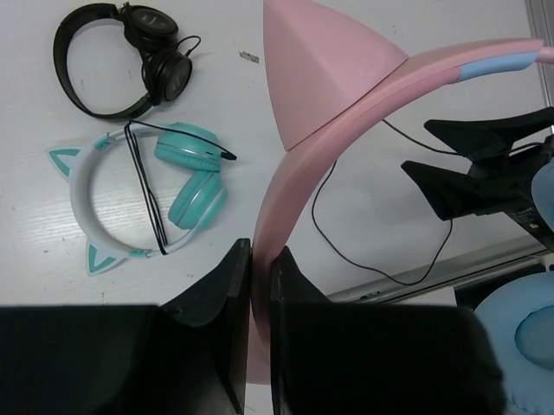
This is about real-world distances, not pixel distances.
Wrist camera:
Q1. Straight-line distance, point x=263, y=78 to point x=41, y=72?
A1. roughly 30.0 centimetres

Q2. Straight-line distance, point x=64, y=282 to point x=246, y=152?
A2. roughly 30.5 centimetres

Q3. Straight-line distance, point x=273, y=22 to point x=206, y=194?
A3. roughly 32.7 centimetres

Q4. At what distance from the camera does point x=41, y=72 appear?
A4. roughly 44.6 centimetres

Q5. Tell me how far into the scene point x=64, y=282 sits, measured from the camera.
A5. roughly 44.8 centimetres

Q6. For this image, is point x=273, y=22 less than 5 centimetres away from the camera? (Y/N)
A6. N

